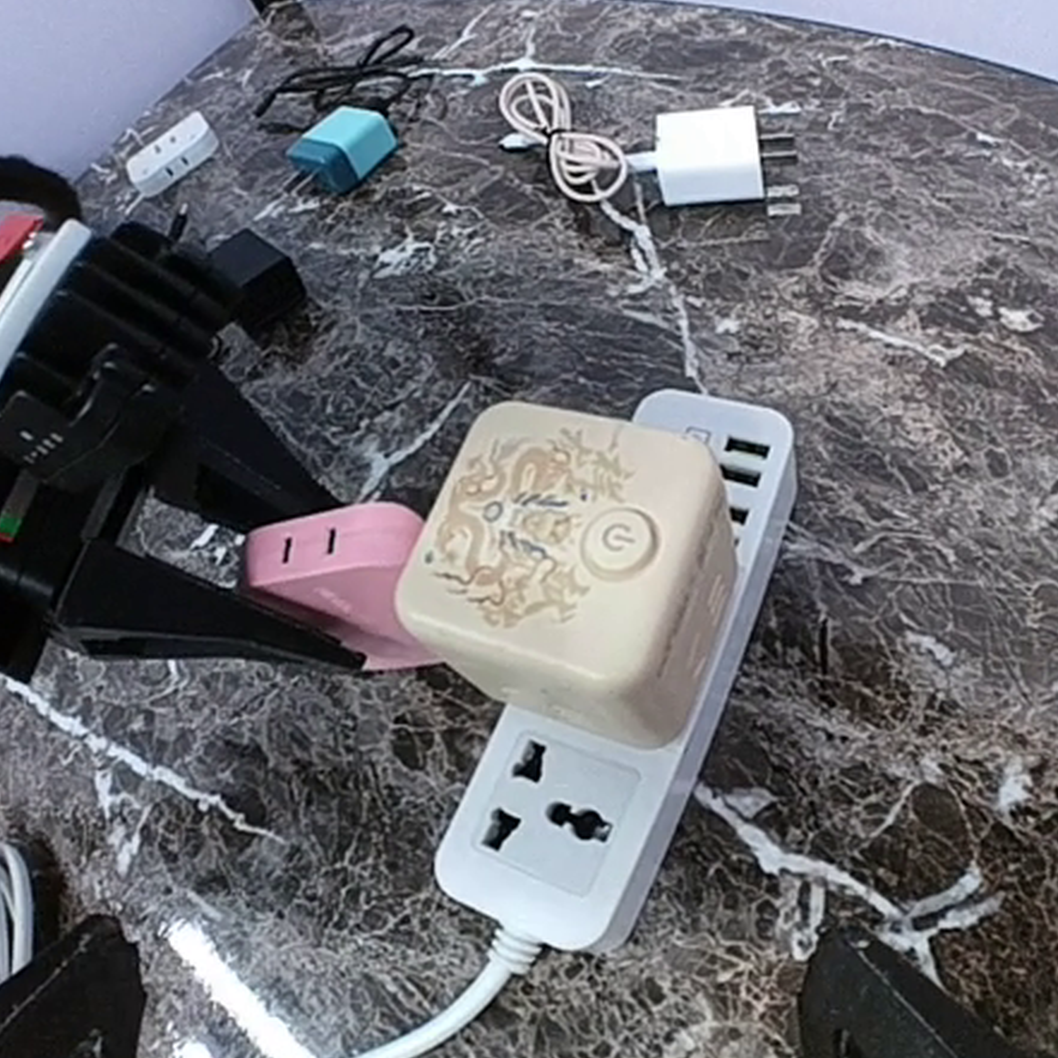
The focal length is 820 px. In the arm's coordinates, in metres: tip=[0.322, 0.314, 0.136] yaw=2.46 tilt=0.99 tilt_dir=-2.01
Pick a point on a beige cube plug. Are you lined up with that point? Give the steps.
Beige cube plug: at (567, 581)
Spot straight below the gripper: (636, 968)
Error right in the picture: about 0.006 m (measured in the arm's xy plane; from this camera angle, the point appears left of the landing spot)
Error up in the picture: about 0.070 m
Picture right, in the arm's axes = (cos(yaw), sin(yaw)) = (cos(2.46), sin(2.46)) = (-0.777, 0.630)
Picture up, in the arm's axes = (-sin(yaw), cos(yaw)) = (-0.630, -0.777)
Move = error right * picture right + error up * picture up = 0.006 * (-0.777, 0.630) + 0.070 * (-0.630, -0.777) = (-0.049, -0.051) m
Goal = tip + move = (0.322, 0.314) + (-0.049, -0.051) = (0.273, 0.263) m
Distance to move = sqrt((-0.049)^2 + (-0.051)^2) = 0.071 m
Lined up (within 0.02 m)? 0.071 >= 0.02, so no
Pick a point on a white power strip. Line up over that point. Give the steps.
White power strip: at (555, 843)
Spot straight below the gripper: (636, 968)
Error right in the picture: about -0.014 m
Error up in the picture: about 0.033 m
Picture right, in the arm's axes = (cos(yaw), sin(yaw)) = (cos(2.46), sin(2.46)) = (-0.777, 0.630)
Picture up, in the arm's axes = (-sin(yaw), cos(yaw)) = (-0.630, -0.777)
Move = error right * picture right + error up * picture up = -0.014 * (-0.777, 0.630) + 0.033 * (-0.630, -0.777) = (-0.010, -0.034) m
Goal = tip + move = (0.322, 0.314) + (-0.010, -0.034) = (0.312, 0.280) m
Distance to move = sqrt((-0.010)^2 + (-0.034)^2) = 0.035 m
Lined up already (within 0.02 m)? 0.035 >= 0.02, so no
